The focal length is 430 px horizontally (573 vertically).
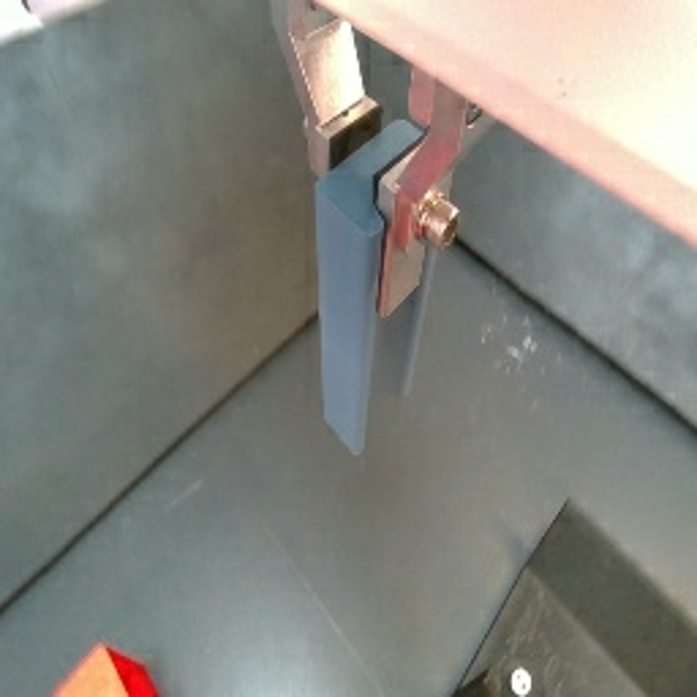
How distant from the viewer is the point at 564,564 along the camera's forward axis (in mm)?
248

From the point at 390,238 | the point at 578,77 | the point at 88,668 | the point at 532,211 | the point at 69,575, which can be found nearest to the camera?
the point at 578,77

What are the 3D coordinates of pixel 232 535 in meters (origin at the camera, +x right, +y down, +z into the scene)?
(-0.071, 0.090, 0.279)

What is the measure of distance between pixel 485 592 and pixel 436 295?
0.603 feet

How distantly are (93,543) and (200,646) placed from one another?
91 mm

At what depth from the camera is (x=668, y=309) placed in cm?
30.7

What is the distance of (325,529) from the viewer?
28.0 centimetres

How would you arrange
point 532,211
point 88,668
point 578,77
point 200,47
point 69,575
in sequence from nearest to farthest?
point 578,77
point 88,668
point 69,575
point 200,47
point 532,211

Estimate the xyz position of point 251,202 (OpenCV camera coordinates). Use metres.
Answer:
(-0.067, -0.084, 0.321)

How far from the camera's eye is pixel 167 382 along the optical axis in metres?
0.30

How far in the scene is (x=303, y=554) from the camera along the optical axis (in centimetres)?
27.3

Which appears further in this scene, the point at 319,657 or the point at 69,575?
the point at 69,575

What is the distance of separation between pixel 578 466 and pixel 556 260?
0.13 meters

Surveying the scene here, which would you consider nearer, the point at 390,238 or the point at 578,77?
the point at 578,77

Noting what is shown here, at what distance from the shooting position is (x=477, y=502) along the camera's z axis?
287 millimetres

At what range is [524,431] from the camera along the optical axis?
0.31 meters

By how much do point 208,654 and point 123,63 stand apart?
28.1 cm

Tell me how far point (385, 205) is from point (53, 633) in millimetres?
276

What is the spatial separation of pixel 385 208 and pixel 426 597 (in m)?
0.20

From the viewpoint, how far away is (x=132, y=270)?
0.28 m

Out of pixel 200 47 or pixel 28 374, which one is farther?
pixel 200 47

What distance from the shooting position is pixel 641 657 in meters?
0.23

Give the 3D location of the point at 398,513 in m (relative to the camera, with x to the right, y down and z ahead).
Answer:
(0.039, 0.081, 0.284)
